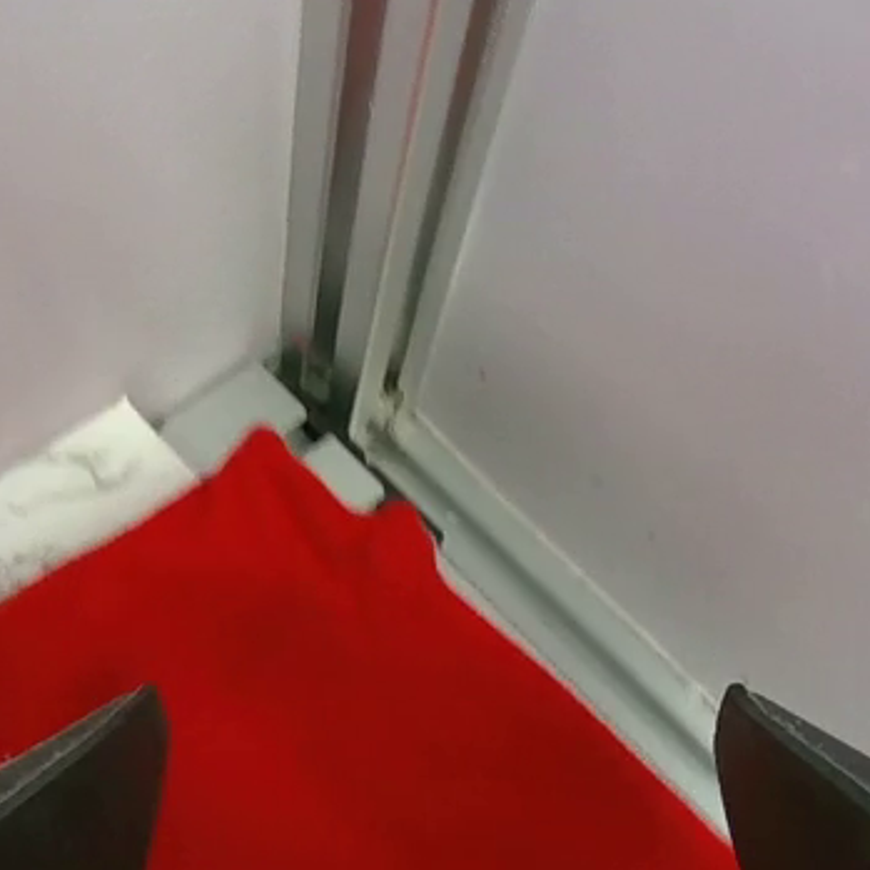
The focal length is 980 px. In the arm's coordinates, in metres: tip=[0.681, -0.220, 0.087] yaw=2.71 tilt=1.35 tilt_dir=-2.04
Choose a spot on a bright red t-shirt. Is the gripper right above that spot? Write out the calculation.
Bright red t-shirt: pixel (382, 831)
Where the gripper would land: (382, 825)
Gap right in the image ~ 0.000 m
Gap up in the image ~ -0.001 m
Image right, in the arm's axes = (cos(yaw), sin(yaw)) = (cos(2.71), sin(2.71)) = (-0.908, 0.418)
Image up, in the arm's axes = (-sin(yaw), cos(yaw)) = (-0.418, -0.908)
Move = gap right * image right + gap up * image up = 0.000 * (-0.908, 0.418) + (-0.001) * (-0.418, -0.908) = (0.000, 0.001) m
New position = tip + move = (0.681, -0.220) + (0.000, 0.001) = (0.681, -0.219) m
Distance to move = sqrt(0.000**2 + 0.001**2) = 0.001 m
Lined up (within 0.02 m)? 0.001 < 0.02, so yes
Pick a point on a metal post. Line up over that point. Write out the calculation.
Metal post: pixel (382, 183)
Where the gripper would land: (382, 825)
Gap right in the image ~ -0.012 m
Gap up in the image ~ 0.119 m
Image right, in the arm's axes = (cos(yaw), sin(yaw)) = (cos(2.71), sin(2.71)) = (-0.908, 0.418)
Image up, in the arm's axes = (-sin(yaw), cos(yaw)) = (-0.418, -0.908)
Move = gap right * image right + gap up * image up = -0.012 * (-0.908, 0.418) + 0.119 * (-0.418, -0.908) = (-0.039, -0.113) m
New position = tip + move = (0.681, -0.220) + (-0.039, -0.113) = (0.642, -0.333) m
Distance to move = sqrt((-0.039)**2 + (-0.113)**2) = 0.120 m
Already lined up (within 0.02 m)? 0.120 >= 0.02, so no
